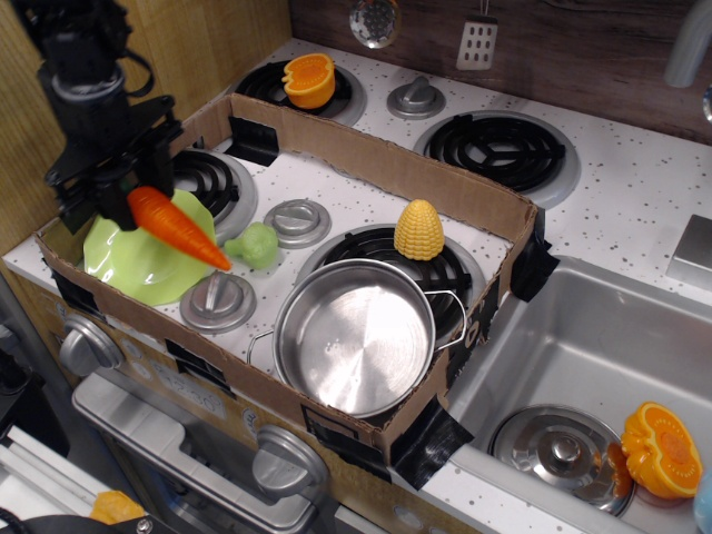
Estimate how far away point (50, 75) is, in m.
0.397
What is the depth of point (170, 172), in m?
0.468
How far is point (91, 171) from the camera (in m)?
0.424
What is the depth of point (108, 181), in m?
0.425
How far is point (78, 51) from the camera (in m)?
0.368
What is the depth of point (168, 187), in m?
0.474
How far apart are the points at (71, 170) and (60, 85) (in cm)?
5.1
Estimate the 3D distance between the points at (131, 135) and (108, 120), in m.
0.023
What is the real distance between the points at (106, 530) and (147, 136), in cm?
26.4
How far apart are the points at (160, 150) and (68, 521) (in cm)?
25.4
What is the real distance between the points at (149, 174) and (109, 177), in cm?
4.2
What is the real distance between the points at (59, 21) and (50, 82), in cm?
4.2
